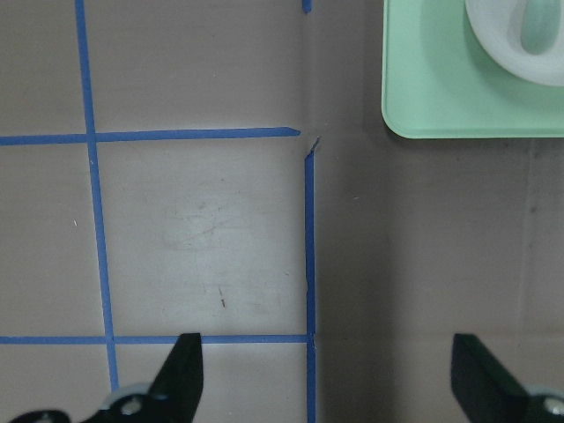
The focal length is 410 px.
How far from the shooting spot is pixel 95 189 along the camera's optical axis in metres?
0.467

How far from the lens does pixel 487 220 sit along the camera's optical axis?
0.458 meters

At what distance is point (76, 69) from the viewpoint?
17.53 inches

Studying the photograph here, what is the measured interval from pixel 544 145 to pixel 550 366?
0.850 ft

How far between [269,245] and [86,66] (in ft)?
0.915

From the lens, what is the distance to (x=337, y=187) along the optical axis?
458mm

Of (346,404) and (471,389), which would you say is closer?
(471,389)

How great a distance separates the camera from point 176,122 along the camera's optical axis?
452mm

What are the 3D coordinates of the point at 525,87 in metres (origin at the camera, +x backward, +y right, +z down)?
(-0.433, 0.249, -0.131)

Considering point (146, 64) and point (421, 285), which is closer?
point (146, 64)

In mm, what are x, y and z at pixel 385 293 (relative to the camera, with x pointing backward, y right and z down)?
(-477, 111, 94)

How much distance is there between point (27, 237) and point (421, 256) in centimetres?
45.7

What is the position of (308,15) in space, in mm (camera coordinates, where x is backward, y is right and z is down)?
(-430, 20, -205)

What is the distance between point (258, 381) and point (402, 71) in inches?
15.47

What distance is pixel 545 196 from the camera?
17.78 inches

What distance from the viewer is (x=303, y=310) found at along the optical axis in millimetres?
483

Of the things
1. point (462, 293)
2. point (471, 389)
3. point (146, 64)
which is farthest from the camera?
point (462, 293)

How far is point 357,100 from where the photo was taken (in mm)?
443

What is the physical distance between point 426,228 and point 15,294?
0.490 meters

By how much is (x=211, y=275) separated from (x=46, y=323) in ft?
0.704

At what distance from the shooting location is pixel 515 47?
0.425 meters

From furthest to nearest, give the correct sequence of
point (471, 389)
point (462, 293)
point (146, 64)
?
point (462, 293) > point (146, 64) > point (471, 389)

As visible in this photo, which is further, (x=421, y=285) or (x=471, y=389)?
(x=421, y=285)
